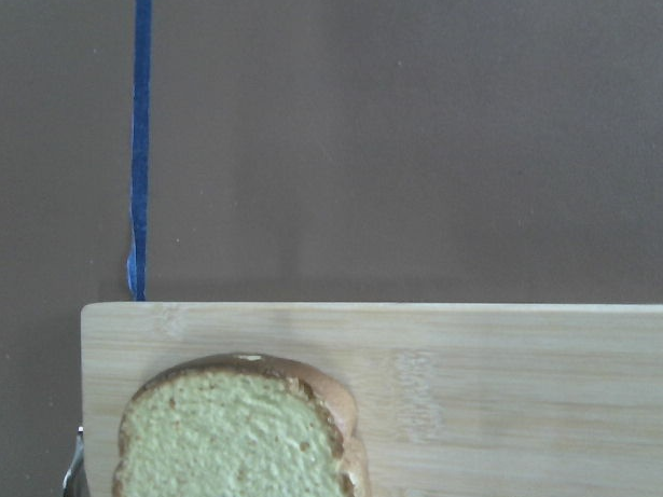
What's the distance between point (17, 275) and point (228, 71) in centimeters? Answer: about 16.6 centimetres
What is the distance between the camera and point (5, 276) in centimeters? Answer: about 28.1 centimetres
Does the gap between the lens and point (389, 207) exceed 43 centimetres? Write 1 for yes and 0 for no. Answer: 0
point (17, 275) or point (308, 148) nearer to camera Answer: point (308, 148)
